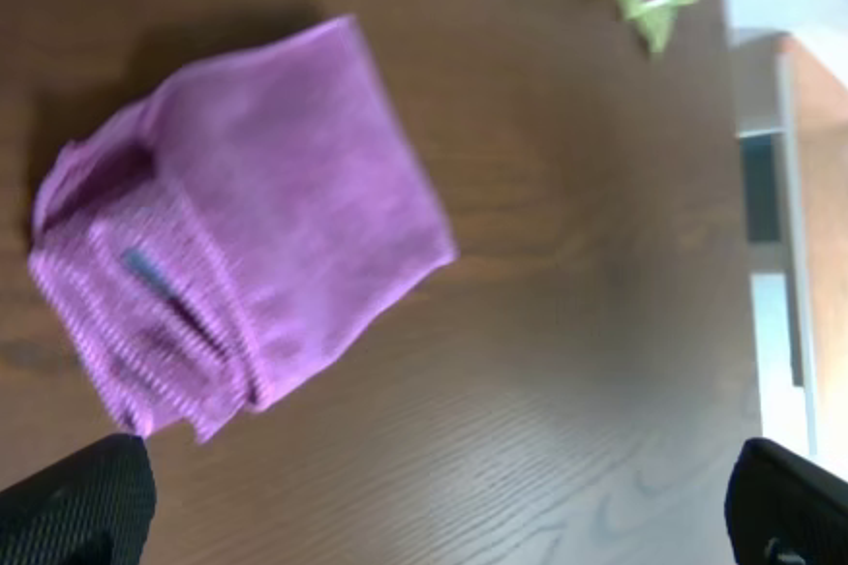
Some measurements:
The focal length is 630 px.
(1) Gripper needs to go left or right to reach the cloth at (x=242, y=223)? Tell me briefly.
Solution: My answer: left.
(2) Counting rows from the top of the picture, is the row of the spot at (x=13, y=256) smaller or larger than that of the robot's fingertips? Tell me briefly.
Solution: The row number is smaller for the spot at (x=13, y=256).
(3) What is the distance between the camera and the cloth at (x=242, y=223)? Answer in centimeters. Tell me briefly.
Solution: The camera is 21.0 cm from the cloth at (x=242, y=223).
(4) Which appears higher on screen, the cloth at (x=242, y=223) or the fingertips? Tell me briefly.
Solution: In the picture, the cloth at (x=242, y=223) appears higher than the fingertips.
